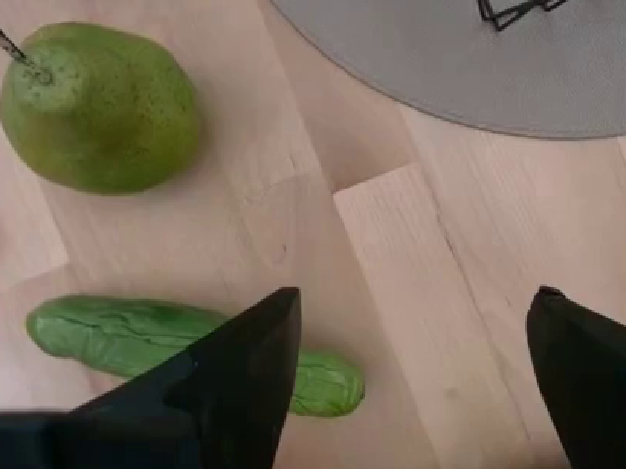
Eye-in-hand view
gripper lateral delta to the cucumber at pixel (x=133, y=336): left: 11 cm
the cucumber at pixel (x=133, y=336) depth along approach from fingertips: 9 cm
